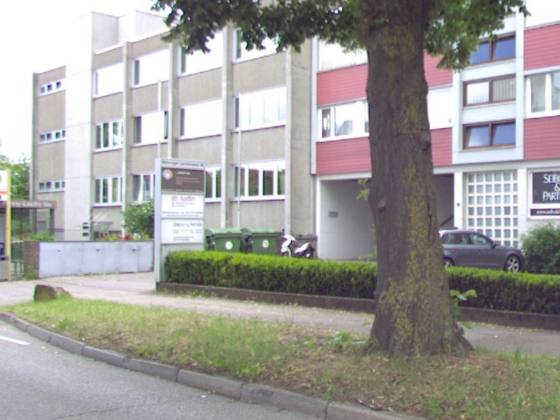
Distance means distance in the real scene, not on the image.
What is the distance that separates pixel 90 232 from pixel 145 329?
37647 mm

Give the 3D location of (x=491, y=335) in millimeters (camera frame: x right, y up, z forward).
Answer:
(3038, -1767, 10104)

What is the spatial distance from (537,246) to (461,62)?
12456 mm

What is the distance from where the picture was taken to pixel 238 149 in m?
35.6

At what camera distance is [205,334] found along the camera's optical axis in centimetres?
993

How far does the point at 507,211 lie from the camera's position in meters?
24.7

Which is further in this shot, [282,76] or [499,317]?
[282,76]

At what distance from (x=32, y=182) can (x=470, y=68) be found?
153ft

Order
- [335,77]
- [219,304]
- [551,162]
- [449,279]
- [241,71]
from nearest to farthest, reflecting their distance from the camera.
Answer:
[449,279] < [219,304] < [551,162] < [335,77] < [241,71]

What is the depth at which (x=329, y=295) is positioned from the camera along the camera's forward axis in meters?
14.1

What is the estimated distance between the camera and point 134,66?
4373cm

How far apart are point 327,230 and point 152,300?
15700 mm

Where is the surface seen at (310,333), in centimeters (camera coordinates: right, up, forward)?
(47, -173, 1056)

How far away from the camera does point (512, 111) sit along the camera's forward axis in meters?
24.5

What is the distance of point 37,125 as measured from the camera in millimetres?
53895

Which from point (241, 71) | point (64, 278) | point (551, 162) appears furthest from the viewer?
point (241, 71)

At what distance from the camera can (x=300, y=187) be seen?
32163 mm

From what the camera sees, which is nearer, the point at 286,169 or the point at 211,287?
the point at 211,287

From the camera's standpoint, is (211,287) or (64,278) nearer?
(211,287)

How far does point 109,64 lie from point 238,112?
42.8 ft

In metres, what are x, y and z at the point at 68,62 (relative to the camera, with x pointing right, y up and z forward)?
(-13.19, 9.24, 49.90)

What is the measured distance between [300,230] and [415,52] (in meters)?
25.2

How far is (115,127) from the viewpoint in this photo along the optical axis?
45834mm
